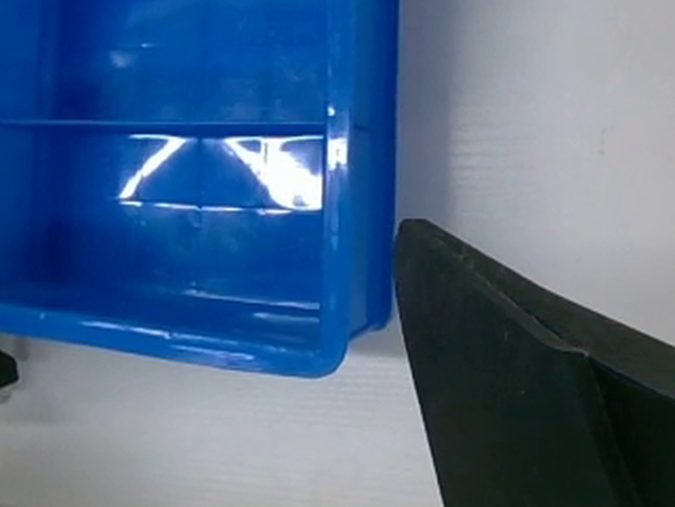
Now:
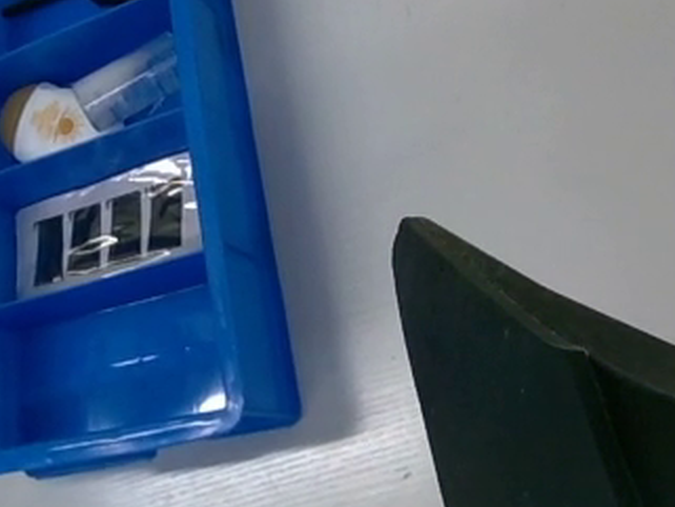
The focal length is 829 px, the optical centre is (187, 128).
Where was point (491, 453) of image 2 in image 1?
on the gripper
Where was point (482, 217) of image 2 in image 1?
out of view
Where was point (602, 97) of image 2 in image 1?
out of view
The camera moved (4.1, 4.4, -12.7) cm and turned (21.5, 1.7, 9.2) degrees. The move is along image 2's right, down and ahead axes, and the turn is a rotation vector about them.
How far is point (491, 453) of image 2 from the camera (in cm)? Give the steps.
Match in image 1: it moves with the camera, so can't triangulate
Depth ≈ 10.0 cm
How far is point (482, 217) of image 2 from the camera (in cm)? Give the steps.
Match in image 1: out of view, so can't triangulate
Depth ≈ 42.0 cm
